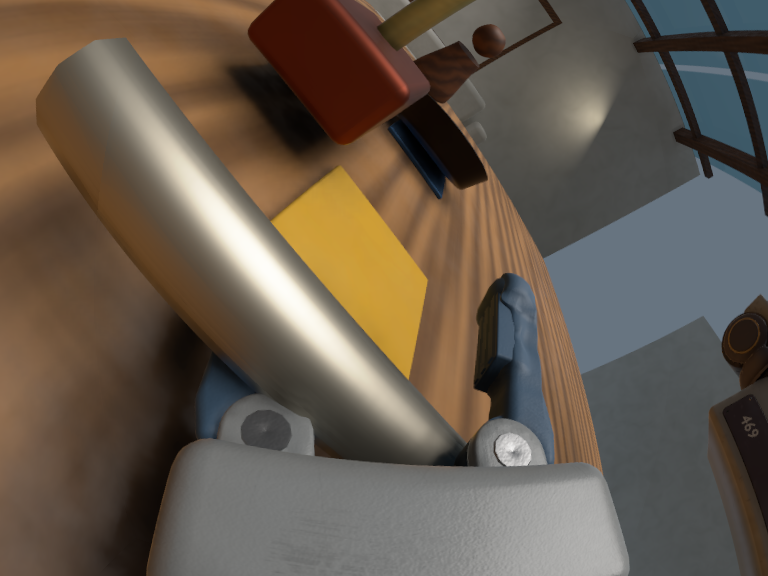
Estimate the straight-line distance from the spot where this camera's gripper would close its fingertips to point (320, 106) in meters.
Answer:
0.102

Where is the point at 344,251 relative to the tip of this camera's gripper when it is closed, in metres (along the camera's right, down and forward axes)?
(-0.019, -0.013, 0.059)

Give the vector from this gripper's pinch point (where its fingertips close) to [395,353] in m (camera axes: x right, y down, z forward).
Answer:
(0.007, 0.037, 0.055)

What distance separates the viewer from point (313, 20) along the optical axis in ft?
0.473

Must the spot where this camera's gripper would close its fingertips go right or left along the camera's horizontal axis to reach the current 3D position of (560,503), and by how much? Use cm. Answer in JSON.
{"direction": "right", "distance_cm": 2.8}

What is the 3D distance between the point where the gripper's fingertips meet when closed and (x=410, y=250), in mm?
153

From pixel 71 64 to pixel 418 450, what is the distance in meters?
0.102

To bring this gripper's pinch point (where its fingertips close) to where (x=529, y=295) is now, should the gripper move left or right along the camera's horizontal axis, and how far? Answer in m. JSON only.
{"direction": "right", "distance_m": 0.049}

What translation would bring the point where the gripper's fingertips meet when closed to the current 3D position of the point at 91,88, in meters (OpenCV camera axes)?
(-0.048, -0.029, -0.081)

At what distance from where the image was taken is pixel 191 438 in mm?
86

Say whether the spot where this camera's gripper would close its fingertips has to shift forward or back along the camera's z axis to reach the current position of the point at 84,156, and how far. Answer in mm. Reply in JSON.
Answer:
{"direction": "back", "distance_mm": 78}

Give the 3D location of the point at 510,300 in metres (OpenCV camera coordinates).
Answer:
(0.040, 0.004, 0.112)

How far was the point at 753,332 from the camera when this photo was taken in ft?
1.099

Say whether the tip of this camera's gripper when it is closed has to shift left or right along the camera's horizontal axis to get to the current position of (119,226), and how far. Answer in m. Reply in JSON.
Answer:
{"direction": "left", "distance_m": 0.043}

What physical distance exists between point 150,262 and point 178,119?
26 mm

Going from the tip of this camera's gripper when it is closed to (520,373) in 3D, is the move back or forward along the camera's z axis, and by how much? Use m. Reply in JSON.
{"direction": "back", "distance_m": 0.032}

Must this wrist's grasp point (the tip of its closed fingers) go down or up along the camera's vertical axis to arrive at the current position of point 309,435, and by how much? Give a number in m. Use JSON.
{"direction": "down", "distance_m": 0.032}

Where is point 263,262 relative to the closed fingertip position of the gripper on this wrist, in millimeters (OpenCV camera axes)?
(-19, 1, -64)

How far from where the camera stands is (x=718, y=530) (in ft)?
9.175

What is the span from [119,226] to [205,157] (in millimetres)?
19
